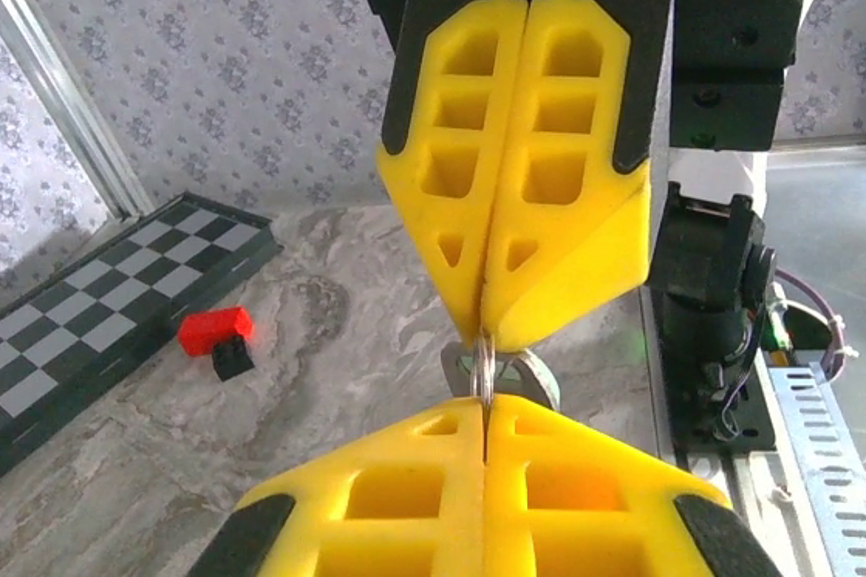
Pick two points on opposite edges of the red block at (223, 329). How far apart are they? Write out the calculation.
Physical size ≈ 7.0 cm
Edge pixels: (178, 337), (252, 325)
Size in pixels = √((252 − 178)² + (337 − 325)²) = 75 px
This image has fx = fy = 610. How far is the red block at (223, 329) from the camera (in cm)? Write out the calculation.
Distance from the camera = focal length × physical size / size in pixels = 610 × 7.0 / 75 = 56.9 cm
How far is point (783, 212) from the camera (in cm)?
62.2
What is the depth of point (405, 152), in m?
0.11
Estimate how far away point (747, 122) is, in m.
0.15
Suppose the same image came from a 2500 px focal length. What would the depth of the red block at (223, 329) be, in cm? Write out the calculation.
Distance from the camera = focal length × physical size / size in pixels = 2500 × 7.0 / 75 = 233.3 cm
